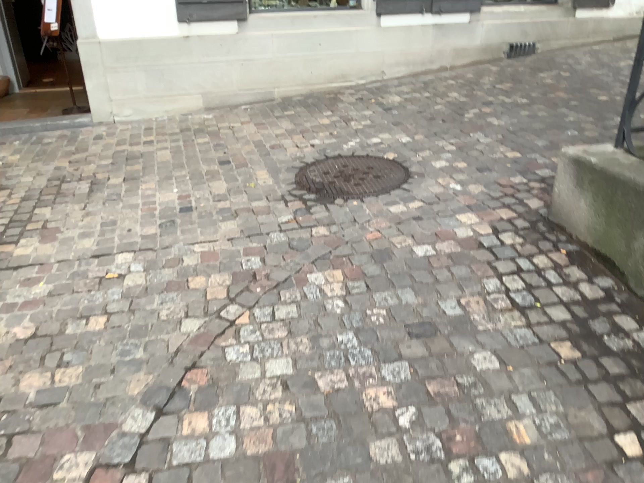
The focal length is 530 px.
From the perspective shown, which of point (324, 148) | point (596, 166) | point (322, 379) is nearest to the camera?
point (322, 379)

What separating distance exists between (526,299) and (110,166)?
2.91 m

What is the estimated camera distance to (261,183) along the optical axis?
3371mm

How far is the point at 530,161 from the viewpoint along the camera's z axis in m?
3.50

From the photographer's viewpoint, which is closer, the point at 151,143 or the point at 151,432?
the point at 151,432

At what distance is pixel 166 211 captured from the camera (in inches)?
121

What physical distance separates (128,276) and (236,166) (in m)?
1.41

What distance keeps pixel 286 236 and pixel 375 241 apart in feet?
1.50

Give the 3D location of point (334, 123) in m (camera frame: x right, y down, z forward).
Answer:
(0.15, -0.99, 4.44)

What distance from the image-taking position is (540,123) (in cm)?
404

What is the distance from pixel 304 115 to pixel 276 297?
2.75m

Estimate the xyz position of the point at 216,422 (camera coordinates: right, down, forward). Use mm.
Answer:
(-323, 583, 1717)

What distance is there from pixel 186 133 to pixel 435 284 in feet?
9.33

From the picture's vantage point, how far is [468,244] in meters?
2.63

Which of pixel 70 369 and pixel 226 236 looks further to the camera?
pixel 226 236

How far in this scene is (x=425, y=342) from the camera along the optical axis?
2.03 meters

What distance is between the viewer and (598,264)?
2.44 m

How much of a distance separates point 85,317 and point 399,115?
10.3 ft

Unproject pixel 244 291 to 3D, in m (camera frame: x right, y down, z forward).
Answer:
(-0.32, 0.22, 2.34)

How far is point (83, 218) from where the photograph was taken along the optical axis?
9.96ft

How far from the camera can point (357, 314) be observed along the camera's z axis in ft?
7.18

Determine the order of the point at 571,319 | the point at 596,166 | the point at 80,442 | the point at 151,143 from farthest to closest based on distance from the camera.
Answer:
the point at 151,143 → the point at 596,166 → the point at 571,319 → the point at 80,442

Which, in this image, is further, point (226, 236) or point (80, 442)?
point (226, 236)
